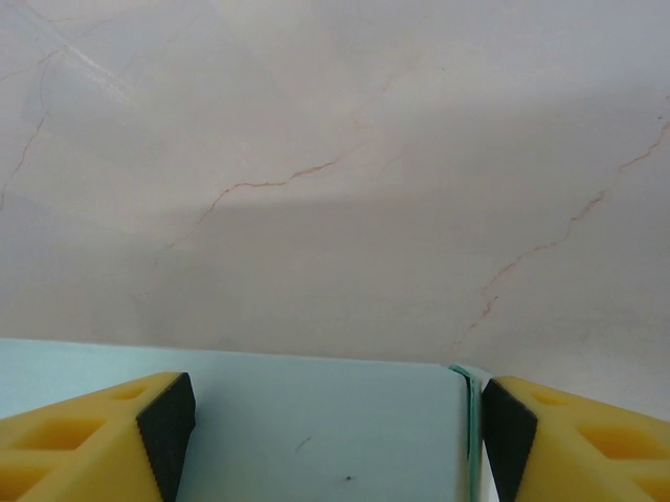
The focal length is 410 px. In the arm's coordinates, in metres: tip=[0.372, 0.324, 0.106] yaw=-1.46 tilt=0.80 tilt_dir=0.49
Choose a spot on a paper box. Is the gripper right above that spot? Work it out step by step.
Paper box: at (315, 413)
Spot straight below the gripper: (338, 398)
Error right in the picture ≈ -0.003 m
Error up in the picture ≈ -0.003 m
Picture right, in the arm's axes = (cos(yaw), sin(yaw)) = (cos(-1.46), sin(-1.46)) = (0.111, -0.994)
Picture up, in the arm's axes = (-sin(yaw), cos(yaw)) = (0.994, 0.111)
Move = error right × picture right + error up × picture up = -0.003 × (0.111, -0.994) + (-0.003) × (0.994, 0.111) = (-0.003, 0.003) m
New position = tip + move = (0.372, 0.324) + (-0.003, 0.003) = (0.369, 0.327) m
Distance to move = √((-0.003)² + 0.003²) = 0.004 m
Lined up (within 0.02 m)? 0.004 < 0.02, so yes
